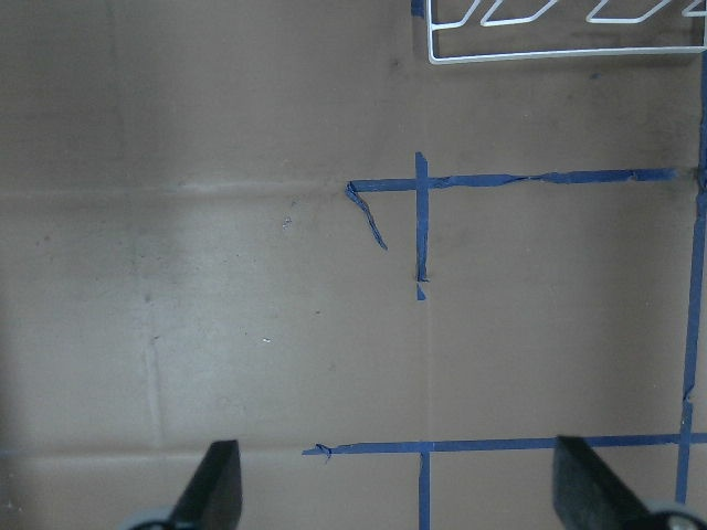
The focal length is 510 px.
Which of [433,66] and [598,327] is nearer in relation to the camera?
[433,66]

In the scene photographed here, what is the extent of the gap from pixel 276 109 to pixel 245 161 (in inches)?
2.01

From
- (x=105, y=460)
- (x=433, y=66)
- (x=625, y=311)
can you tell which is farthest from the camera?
(x=105, y=460)

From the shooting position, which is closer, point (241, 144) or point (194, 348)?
point (241, 144)

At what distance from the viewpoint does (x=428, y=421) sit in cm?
47.4

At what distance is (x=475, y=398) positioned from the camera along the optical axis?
1.543ft

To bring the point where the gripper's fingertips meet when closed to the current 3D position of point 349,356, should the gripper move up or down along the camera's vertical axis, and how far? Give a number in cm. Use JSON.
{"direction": "down", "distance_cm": 2.5}

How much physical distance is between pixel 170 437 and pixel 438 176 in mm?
343

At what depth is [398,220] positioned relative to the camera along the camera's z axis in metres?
0.447

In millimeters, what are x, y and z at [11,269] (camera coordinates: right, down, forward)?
(-308, 4, 458)

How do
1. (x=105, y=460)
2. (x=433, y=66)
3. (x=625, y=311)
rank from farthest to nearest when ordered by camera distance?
(x=105, y=460) → (x=625, y=311) → (x=433, y=66)

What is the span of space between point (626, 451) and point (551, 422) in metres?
0.077

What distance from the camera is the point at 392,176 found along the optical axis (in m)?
0.441

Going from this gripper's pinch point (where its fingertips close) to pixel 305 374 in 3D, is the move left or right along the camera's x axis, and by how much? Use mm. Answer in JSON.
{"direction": "left", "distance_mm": 58}

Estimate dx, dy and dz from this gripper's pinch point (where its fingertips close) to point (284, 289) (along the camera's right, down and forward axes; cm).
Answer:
(-7.5, -3.5, 29.8)

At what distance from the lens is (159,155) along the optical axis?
1.446 feet

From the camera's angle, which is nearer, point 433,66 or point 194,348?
point 433,66

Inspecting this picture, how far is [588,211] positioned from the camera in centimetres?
44.3

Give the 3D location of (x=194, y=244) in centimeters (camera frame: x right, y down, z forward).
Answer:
(-14.2, -1.8, 45.2)

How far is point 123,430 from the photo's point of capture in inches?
18.91

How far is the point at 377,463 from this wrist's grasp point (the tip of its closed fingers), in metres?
0.346

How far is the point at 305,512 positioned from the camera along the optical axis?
1.610ft

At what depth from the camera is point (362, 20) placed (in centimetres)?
42.2

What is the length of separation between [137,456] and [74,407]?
2.91 inches

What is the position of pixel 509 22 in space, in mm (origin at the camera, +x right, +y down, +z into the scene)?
(125, -198, 418)

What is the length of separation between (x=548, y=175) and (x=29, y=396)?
511mm

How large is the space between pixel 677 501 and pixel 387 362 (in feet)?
1.012
